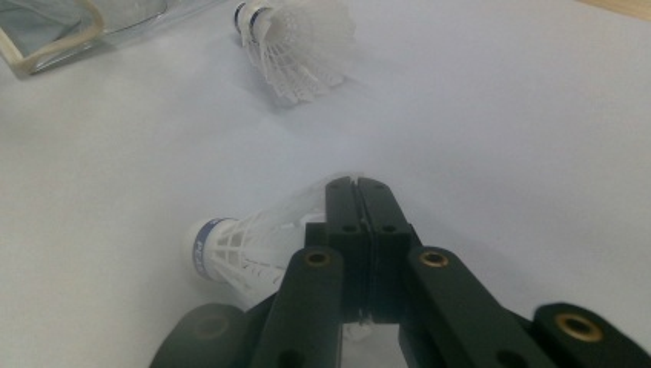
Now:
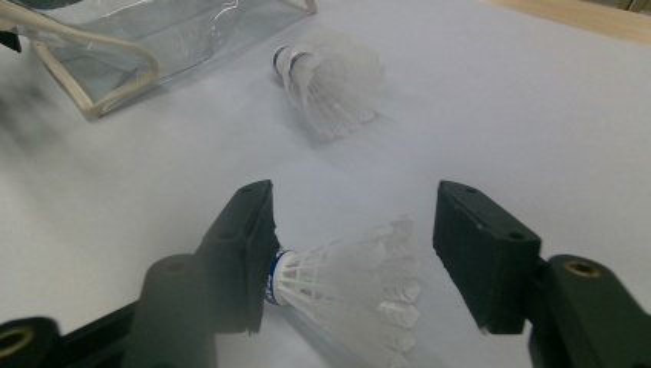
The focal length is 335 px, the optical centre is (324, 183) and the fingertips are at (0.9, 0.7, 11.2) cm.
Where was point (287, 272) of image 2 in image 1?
[221, 239]
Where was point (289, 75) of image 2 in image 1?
[250, 33]
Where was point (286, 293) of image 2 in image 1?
[218, 264]
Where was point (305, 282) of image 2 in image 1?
[234, 251]
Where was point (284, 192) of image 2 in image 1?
[235, 161]
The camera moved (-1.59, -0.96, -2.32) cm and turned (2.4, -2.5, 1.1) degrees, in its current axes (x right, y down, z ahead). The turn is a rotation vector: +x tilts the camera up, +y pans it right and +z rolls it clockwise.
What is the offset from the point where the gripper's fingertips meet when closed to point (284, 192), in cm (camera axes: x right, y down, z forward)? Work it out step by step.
In image 1: (235, 161)
Lens distortion: small
Without the rotation = (235, 161) rotated by (-2.4, 2.5, -1.1) degrees = (250, 177)
Disparity in x = 250 - 284 = -34 px
Pixels from centre = 250 - 324 = -74 px
Depth = (focal length × move right - pixels from centre × move ahead) / disparity = (335 × (-1.59) - (-74) × (-2.32)) / (-34) = (-532.65 - 171.68) / (-34) = -704.33 / (-34) = 20.7 cm
Right of the camera = (x - centre x) × depth / focal length = (284 - 324) × 20.7 / 335 = -2.5 cm
Down from the camera = (y - centre y) × depth / focal length = (192 - 183) × 20.7 / 335 = 0.6 cm
Offset = (right, down, depth) - fingertips = (-2.5, 0.6, 20.7) - (0.9, 0.7, 11.2) = (-3.4, -0.1, 9.5) cm
Between the fingers? no
